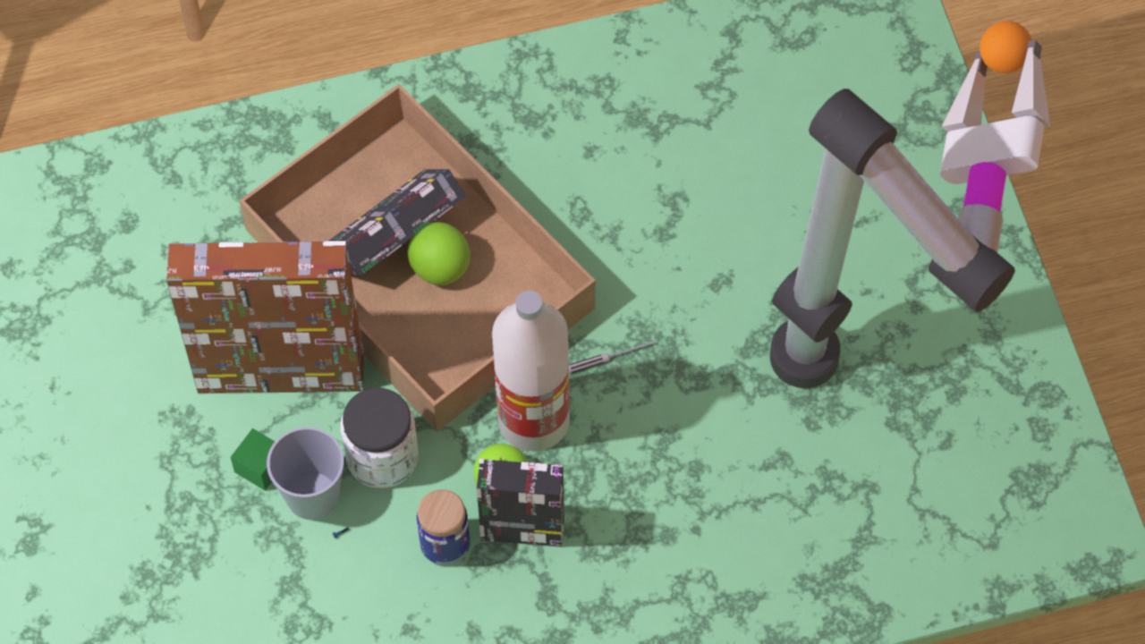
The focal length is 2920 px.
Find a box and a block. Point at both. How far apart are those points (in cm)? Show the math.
Box: pixel (521, 502), depth ≈ 340.6 cm
Block: pixel (253, 459), depth ≈ 352.1 cm
Offset in the image plane ≈ 32.8 cm
Depth offset = 352.1 − 340.6 = 11.5 cm
Distance = √(offset in the image plane² + depth offset²) = √(32.8² + 11.5²) = 34.8 cm
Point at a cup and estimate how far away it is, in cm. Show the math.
Position in the image: (307, 471)
Opposite edges: (297, 515), (310, 427)
Apparent size = √((310 − 297)² + (515 − 427)²) = 89 px
Real size ≈ 10.6 cm
Distance from the camera = focal length × real size ÷ apparent size = 2920 × 10.6 ÷ 89 = 347.8 cm
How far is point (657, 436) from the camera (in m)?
3.582
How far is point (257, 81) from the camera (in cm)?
454.3
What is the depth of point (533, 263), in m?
3.691
